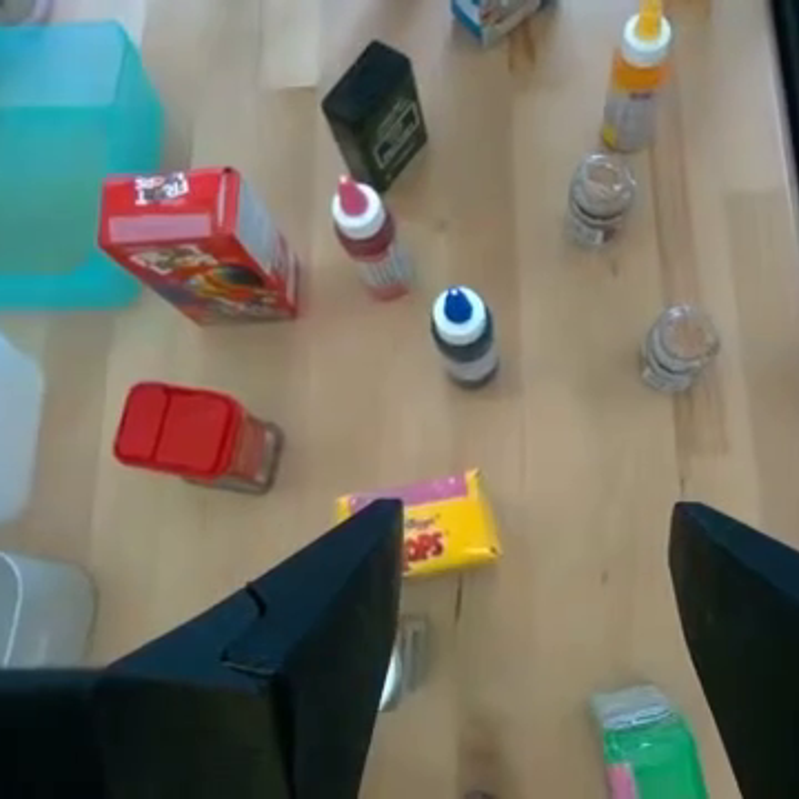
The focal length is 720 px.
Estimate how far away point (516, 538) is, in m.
0.441
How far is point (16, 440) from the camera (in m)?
0.462
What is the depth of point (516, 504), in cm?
44.6
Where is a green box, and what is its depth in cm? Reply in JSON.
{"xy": [653, 744], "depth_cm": 29.8}
